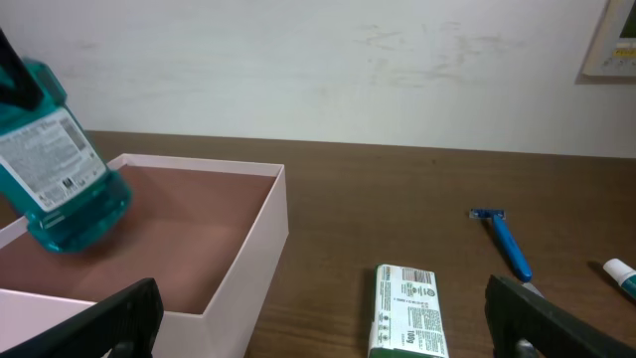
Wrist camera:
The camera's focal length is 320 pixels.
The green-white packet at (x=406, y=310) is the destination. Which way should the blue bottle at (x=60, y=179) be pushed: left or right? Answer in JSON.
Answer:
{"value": "right"}
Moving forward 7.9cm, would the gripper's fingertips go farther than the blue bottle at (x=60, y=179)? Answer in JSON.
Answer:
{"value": false}
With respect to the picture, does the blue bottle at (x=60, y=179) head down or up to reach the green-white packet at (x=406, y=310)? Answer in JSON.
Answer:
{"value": "down"}
